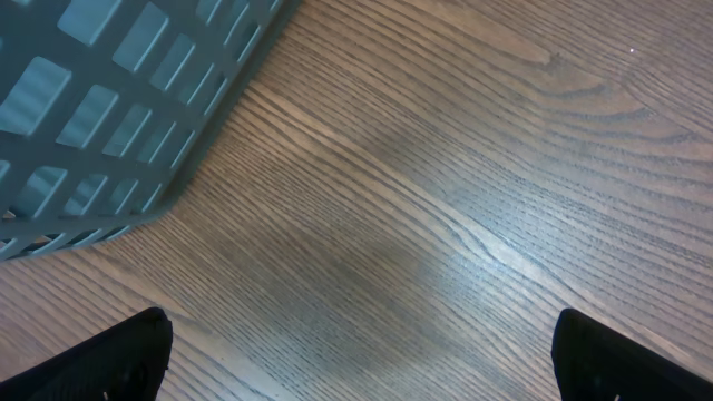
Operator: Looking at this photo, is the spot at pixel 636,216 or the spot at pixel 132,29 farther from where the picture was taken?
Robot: the spot at pixel 636,216
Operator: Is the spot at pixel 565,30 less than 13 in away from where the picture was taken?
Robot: yes
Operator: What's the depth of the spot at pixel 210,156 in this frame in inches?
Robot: 10.2 in
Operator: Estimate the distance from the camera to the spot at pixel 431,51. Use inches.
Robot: 9.9 in
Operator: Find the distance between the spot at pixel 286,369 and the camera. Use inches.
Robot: 9.5 in
